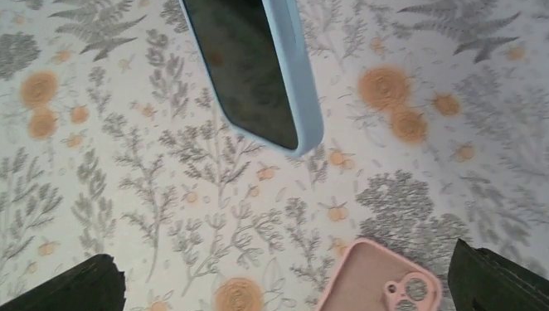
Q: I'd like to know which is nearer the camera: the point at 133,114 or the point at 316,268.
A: point at 316,268
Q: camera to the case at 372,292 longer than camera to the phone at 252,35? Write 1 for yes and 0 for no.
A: 1
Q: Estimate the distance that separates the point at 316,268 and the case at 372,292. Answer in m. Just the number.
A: 0.046
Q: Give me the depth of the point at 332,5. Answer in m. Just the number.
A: 0.347
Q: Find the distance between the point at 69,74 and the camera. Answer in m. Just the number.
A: 0.365
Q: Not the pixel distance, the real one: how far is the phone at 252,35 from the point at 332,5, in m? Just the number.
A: 0.259
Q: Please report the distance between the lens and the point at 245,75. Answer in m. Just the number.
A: 0.140
